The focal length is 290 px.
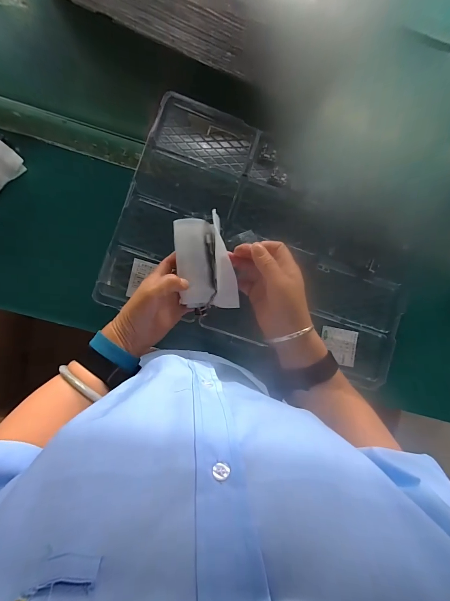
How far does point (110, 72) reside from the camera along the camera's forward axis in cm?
60.4

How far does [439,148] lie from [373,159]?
6.24 inches

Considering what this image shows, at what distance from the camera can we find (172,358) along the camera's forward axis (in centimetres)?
29.5

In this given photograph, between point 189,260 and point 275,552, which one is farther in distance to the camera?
point 189,260

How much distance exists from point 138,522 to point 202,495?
0.122 feet

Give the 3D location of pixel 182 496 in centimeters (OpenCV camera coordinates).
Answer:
(-2.5, 11.6, 17.1)

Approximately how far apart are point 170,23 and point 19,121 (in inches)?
12.42

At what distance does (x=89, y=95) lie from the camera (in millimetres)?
595

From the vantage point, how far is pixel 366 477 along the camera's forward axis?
21.3 centimetres

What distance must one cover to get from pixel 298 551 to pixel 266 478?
4.2cm

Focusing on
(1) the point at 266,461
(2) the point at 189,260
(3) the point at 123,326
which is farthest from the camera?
(2) the point at 189,260

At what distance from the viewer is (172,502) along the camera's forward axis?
0.550 ft

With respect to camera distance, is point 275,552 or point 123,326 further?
point 123,326

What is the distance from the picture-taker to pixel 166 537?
0.497 ft

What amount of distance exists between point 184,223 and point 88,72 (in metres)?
0.474

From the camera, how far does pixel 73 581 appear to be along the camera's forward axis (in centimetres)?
13.2

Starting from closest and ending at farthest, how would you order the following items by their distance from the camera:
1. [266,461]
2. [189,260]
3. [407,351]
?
[266,461]
[189,260]
[407,351]

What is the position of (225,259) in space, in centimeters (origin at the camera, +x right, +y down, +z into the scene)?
(0.0, -5.0, 35.0)

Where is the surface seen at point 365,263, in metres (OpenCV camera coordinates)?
(0.269, -0.071, 0.556)

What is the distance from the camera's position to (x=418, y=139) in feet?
2.383

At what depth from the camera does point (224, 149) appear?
21.50 inches

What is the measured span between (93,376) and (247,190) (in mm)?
409
